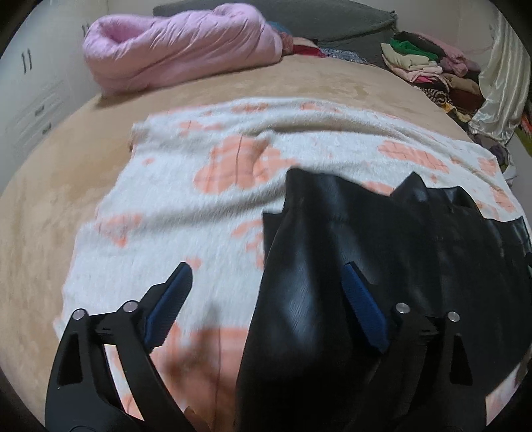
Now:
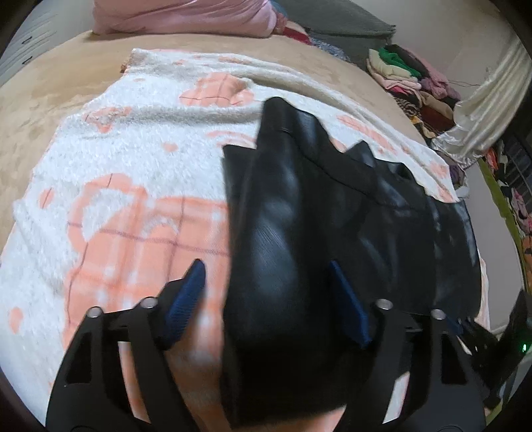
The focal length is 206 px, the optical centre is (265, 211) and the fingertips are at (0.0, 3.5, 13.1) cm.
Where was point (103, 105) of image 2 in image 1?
[114, 211]
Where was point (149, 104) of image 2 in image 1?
[159, 208]
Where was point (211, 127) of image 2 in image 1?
[236, 219]
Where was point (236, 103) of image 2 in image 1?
[260, 172]
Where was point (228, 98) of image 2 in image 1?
[250, 171]
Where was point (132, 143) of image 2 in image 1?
[152, 261]
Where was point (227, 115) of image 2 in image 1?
[252, 200]
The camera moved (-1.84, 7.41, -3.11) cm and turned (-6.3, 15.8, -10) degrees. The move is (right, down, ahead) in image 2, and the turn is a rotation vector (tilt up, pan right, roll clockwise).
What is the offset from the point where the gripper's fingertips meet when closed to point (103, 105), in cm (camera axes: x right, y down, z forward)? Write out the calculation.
In image 1: (114, 211)
Lens distortion: too large to triangulate
Depth by eye: about 16.3 cm
Right of the camera: about -19.4 cm
Down from the camera: about -12.7 cm
From the fingertips = (right, down, depth) - fingertips = (-19.4, -12.7, 16.3) - (0.0, 3.5, 13.1) = (-19.4, -16.2, 3.2) cm
Would the fingertips close on that exact spot? no
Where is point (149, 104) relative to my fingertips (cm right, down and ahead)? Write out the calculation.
In image 1: (159, 208)
Lens distortion: too large to triangulate
Depth by eye: about 18.6 cm
Right of the camera: about -13.5 cm
Down from the camera: about -12.4 cm
From the fingertips = (right, down, depth) - fingertips = (-13.5, -12.4, 18.6) - (0.0, 3.5, 13.1) = (-13.5, -15.9, 5.5) cm
Would the fingertips close on that exact spot? no
